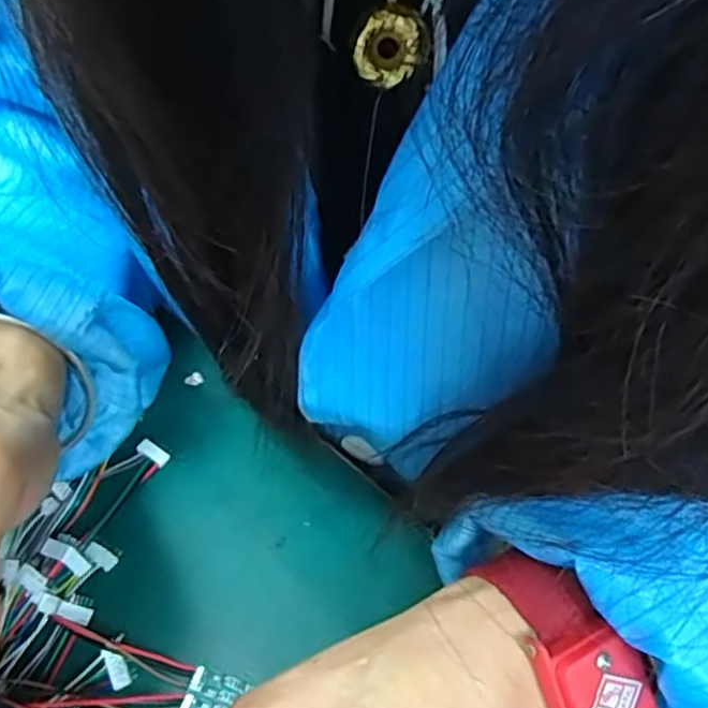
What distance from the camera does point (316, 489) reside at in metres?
0.289

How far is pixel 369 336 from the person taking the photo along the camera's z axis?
0.208 meters

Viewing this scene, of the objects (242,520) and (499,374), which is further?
(242,520)

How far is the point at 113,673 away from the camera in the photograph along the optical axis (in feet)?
0.797

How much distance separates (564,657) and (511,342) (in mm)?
86

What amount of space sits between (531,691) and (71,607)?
16.3 cm

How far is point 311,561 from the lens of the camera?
0.273m

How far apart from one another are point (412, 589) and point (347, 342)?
103mm

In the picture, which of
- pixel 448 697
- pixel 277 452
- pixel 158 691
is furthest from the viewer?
pixel 277 452

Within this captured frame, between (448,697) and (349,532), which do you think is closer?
(448,697)

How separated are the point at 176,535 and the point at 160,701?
0.062m

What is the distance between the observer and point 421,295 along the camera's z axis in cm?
19.7

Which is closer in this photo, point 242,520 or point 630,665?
point 630,665

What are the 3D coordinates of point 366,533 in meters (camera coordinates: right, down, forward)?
(0.005, 0.070, 0.276)

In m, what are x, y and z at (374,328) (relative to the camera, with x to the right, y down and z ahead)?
(0.006, -0.007, 0.206)

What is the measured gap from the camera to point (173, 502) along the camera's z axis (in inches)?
11.29

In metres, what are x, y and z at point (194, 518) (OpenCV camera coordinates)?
(-0.064, 0.066, 0.283)

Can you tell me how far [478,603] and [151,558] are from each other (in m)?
0.132

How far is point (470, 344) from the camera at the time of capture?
0.666ft

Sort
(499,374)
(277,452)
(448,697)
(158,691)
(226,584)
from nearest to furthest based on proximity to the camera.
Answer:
(448,697)
(499,374)
(158,691)
(226,584)
(277,452)

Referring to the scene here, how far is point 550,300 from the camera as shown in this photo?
0.615ft

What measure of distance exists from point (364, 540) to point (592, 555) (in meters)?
0.108

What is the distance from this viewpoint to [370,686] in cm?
18.5
